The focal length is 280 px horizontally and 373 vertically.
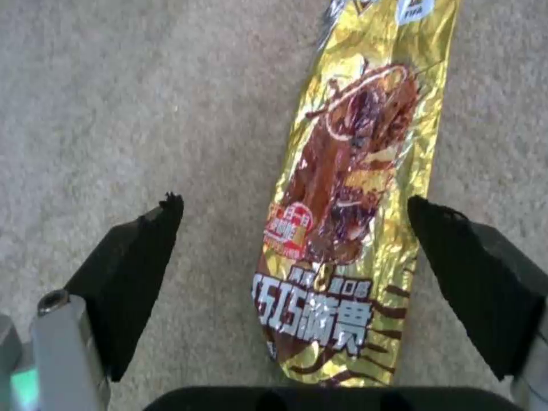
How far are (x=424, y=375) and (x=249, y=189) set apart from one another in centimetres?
11.0

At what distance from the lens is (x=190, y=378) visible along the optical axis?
0.455 feet

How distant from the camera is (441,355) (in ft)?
0.42

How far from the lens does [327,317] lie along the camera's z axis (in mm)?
124

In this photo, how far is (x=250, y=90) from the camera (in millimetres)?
168

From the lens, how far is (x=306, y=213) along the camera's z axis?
0.451ft

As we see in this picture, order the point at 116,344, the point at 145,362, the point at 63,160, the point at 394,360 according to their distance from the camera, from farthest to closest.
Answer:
the point at 63,160, the point at 145,362, the point at 394,360, the point at 116,344

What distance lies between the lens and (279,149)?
6.21 inches

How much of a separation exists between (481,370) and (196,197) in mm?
154

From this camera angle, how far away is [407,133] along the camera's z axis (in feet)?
0.44

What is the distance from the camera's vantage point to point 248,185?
0.16 m

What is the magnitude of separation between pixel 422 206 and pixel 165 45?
0.554 feet

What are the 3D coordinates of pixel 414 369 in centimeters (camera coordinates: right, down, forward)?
(6.5, 5.7, 12.8)

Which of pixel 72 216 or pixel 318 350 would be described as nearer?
pixel 318 350

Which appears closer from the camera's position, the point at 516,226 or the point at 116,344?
the point at 116,344

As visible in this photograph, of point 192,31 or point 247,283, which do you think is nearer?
point 247,283

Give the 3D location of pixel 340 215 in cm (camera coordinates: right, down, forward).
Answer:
(3.2, 0.3, 13.5)

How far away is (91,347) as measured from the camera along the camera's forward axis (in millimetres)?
67

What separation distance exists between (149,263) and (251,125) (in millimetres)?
90

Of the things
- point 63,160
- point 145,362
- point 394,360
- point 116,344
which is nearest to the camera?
point 116,344

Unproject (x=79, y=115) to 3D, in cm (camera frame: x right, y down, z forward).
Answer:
(-12.7, -4.4, 17.9)

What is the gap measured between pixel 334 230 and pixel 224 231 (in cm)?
6.0

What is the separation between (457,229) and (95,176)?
0.619ft
